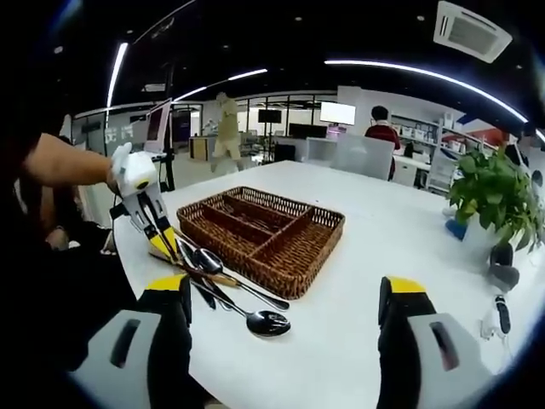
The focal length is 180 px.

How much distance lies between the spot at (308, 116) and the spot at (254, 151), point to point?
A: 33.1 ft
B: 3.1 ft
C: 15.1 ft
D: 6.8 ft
D: 6.8 ft
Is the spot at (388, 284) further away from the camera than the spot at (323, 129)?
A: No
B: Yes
A: No
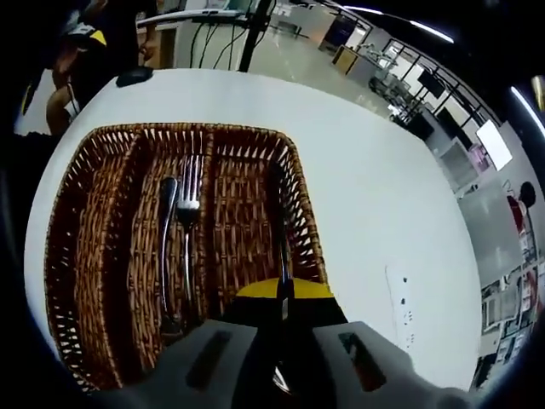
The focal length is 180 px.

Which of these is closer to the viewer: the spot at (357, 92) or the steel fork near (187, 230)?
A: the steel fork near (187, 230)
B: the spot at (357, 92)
A: the steel fork near (187, 230)
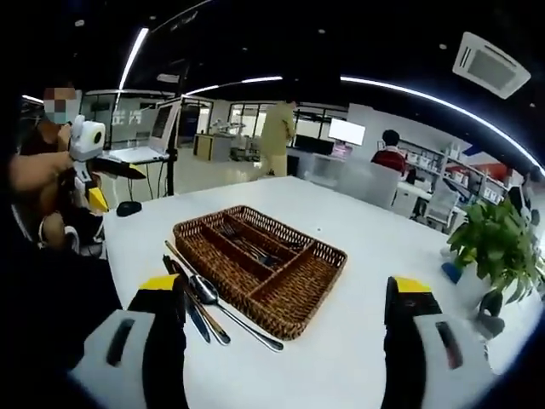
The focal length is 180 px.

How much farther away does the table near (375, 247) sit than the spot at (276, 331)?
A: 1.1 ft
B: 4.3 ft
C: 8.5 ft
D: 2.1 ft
A: 1.1 ft
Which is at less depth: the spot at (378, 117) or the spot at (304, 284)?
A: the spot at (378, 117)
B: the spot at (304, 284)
B: the spot at (304, 284)
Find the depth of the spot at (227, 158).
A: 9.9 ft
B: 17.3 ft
B: 17.3 ft
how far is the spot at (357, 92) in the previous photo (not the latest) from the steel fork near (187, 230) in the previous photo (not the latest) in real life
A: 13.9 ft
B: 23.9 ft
A: 13.9 ft
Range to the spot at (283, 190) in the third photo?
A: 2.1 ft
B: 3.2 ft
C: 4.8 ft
B: 3.2 ft
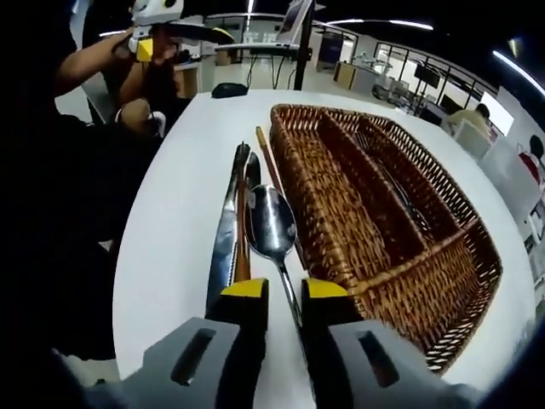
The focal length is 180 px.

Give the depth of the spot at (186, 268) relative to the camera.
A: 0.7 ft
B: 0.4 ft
B: 0.4 ft
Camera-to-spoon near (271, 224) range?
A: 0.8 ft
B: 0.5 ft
B: 0.5 ft
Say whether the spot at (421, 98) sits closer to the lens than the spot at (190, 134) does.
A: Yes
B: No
B: No
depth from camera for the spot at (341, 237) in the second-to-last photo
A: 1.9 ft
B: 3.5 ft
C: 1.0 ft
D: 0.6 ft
A: 1.9 ft
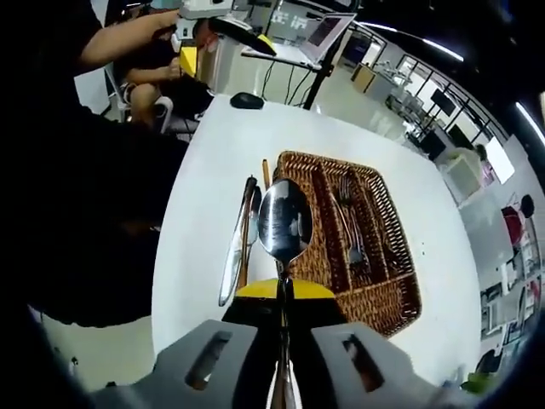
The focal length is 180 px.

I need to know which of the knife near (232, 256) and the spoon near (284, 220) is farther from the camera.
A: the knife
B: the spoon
A: the knife
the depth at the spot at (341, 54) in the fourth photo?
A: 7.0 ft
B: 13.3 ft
B: 13.3 ft
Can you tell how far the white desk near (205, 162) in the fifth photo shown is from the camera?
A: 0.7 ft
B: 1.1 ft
B: 1.1 ft
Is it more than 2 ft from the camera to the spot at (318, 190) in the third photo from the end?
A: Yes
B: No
A: Yes
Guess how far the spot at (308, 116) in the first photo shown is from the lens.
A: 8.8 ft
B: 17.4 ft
B: 17.4 ft
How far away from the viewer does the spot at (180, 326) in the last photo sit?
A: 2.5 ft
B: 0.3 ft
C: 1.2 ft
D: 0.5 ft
D: 0.5 ft
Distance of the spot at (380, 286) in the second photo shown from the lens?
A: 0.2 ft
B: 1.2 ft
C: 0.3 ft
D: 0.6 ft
D: 0.6 ft
